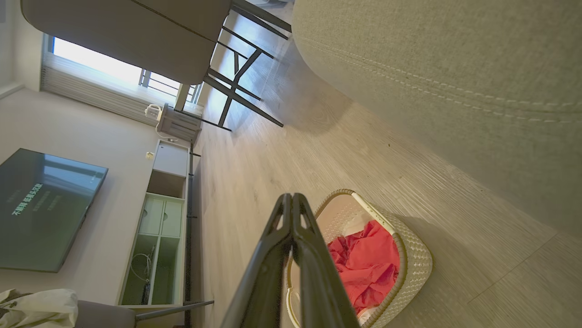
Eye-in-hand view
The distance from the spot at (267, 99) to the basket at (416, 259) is one hundred twenty-one centimetres.
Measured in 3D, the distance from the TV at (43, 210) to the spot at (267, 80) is one hundred ninety-five centimetres.
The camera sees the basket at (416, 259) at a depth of thirty-five centimetres.
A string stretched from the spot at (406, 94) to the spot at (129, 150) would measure three hundred fourteen centimetres.
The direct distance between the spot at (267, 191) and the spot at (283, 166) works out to seventeen centimetres.
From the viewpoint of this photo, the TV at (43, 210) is one hundred sixty-three centimetres away.
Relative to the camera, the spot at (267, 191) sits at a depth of one hundred eight centimetres.
